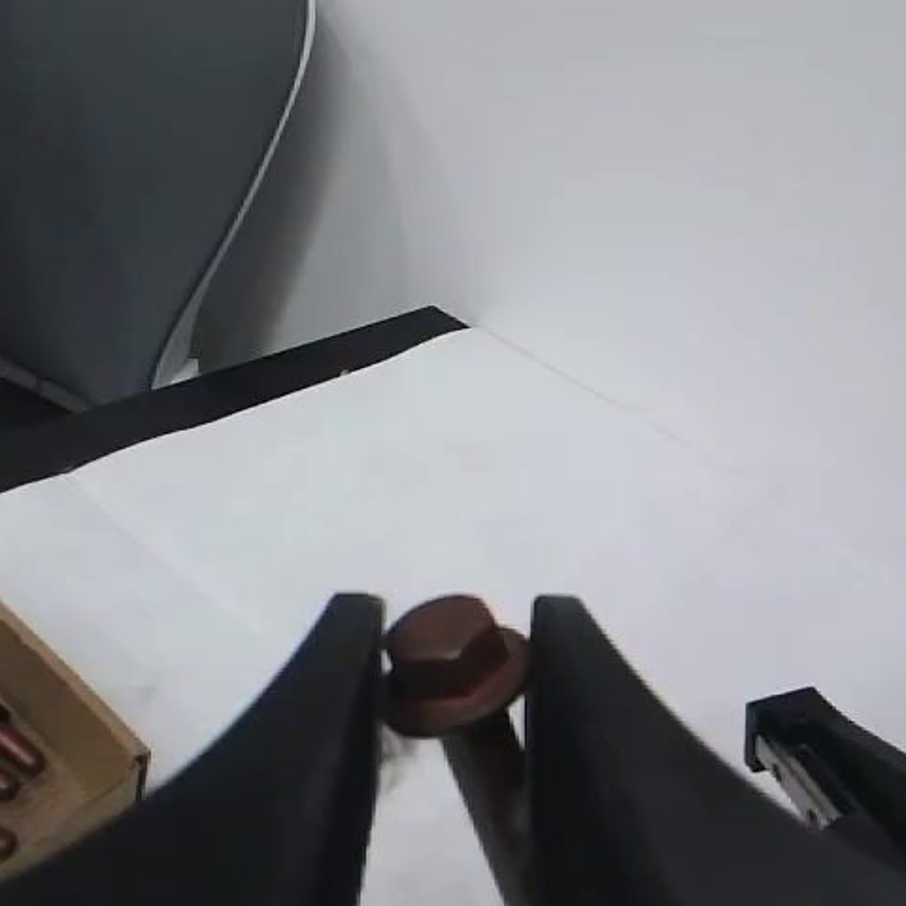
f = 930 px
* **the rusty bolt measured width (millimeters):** 16
